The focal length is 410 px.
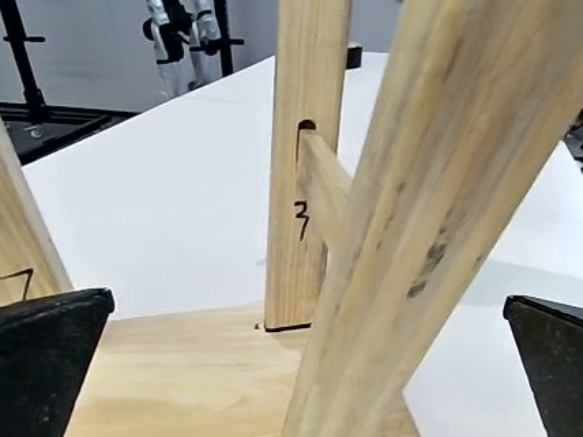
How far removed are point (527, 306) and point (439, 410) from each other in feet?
0.584

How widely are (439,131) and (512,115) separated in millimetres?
14

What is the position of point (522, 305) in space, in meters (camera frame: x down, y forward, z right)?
(0.019, 0.084, 0.049)

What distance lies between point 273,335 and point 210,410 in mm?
62

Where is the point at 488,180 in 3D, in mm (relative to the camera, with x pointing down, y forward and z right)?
(-8, 87, 42)

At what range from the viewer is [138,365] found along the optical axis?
9.20 inches

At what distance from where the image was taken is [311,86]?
19.4 centimetres

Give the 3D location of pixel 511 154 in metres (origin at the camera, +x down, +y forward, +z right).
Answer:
(-0.013, 0.084, 0.045)

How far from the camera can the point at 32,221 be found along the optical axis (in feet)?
0.533

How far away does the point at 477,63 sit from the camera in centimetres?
7.6

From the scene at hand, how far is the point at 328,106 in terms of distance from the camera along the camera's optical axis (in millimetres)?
199

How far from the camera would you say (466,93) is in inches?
3.05

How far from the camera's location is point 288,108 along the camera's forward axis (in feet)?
0.649

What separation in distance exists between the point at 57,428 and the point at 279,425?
0.456ft

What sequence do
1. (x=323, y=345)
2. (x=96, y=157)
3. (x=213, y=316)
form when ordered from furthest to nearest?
(x=96, y=157) → (x=213, y=316) → (x=323, y=345)

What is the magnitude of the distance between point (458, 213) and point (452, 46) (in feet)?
0.112

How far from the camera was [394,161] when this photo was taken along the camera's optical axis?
8.5 centimetres

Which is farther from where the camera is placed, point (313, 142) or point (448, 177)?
point (313, 142)

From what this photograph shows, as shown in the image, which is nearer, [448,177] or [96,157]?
[448,177]

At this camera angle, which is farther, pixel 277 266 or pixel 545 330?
pixel 277 266

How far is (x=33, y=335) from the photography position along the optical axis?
0.074 meters

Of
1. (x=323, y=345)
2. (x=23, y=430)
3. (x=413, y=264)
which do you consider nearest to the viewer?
(x=23, y=430)
